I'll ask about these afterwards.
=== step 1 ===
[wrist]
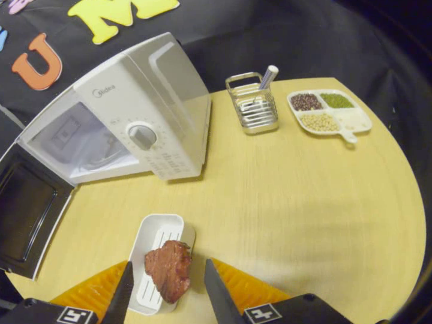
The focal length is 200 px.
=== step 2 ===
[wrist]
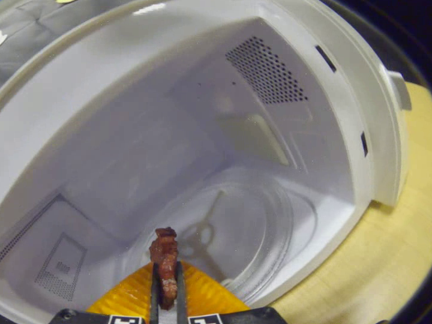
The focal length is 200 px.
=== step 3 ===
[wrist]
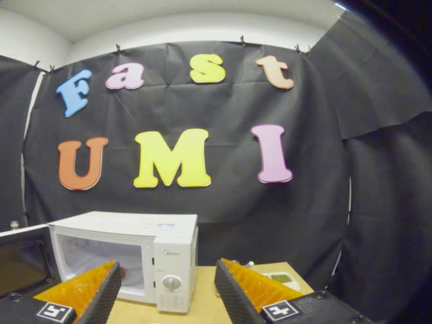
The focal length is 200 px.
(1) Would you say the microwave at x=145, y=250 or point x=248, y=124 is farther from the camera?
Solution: point x=248, y=124
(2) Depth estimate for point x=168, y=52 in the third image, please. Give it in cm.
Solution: about 99.3 cm
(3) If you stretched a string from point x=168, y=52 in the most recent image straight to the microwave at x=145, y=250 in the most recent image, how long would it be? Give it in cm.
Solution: about 118.5 cm
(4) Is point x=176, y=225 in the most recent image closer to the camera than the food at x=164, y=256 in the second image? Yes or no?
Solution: no
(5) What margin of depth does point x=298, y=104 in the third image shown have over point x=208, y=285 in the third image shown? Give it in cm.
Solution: about 39.8 cm
